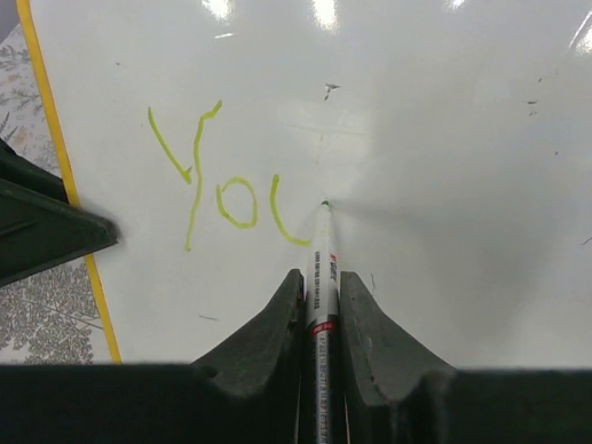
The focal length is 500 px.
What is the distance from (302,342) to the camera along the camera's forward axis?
11.4 centimetres

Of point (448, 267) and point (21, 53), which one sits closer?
point (448, 267)

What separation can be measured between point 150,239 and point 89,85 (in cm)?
7.5

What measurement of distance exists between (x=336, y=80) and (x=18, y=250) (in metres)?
0.172

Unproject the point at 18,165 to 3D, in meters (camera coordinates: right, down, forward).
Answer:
(-0.144, -0.030, 0.266)

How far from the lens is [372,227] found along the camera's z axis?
0.207 m

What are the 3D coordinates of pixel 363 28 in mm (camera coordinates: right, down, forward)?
(24, -69, 173)

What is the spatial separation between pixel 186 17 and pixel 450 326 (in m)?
0.169

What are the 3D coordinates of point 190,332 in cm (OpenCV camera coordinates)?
(-5.5, 5.9, 26.7)

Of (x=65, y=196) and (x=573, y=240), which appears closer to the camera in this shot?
(x=573, y=240)

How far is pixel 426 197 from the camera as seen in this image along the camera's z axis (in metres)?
0.194

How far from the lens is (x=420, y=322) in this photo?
0.729 feet

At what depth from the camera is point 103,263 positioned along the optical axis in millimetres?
266

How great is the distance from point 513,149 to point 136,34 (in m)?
0.152

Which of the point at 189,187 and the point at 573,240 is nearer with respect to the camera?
the point at 573,240

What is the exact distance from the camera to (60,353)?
398mm

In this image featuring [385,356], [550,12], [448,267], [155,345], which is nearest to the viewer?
[385,356]

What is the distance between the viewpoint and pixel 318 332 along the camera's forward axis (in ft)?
0.375

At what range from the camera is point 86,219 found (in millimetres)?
241

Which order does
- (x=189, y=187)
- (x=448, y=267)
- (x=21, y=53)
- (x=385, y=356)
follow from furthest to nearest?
(x=21, y=53) > (x=189, y=187) > (x=448, y=267) > (x=385, y=356)

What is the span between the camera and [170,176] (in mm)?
226

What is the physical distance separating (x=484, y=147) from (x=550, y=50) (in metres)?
0.038

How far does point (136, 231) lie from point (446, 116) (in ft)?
0.509
